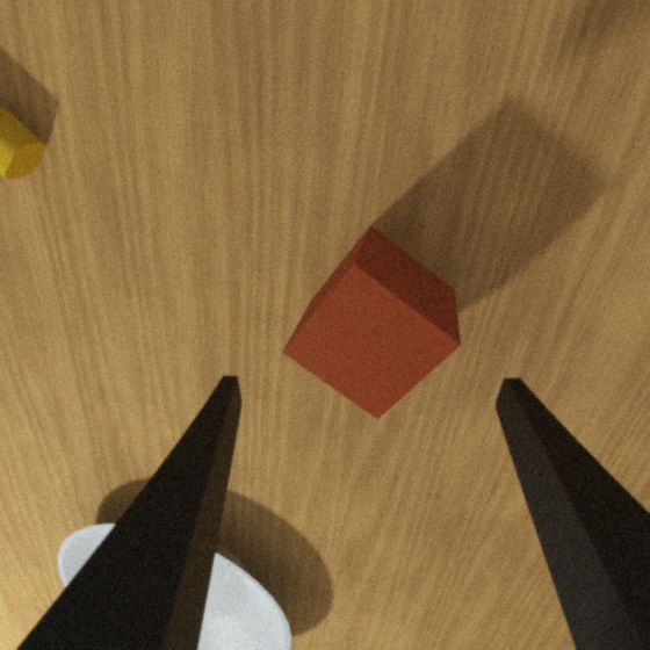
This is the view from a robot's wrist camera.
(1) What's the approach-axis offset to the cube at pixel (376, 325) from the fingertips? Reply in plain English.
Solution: Around 2.4 cm forward.
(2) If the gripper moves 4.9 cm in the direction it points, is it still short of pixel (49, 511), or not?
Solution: Yes
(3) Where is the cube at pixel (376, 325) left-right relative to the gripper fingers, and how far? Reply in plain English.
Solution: Roughly 0.4 cm right.
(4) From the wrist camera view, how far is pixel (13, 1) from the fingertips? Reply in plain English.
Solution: approx 16.3 cm
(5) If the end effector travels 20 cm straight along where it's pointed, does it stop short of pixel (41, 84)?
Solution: No
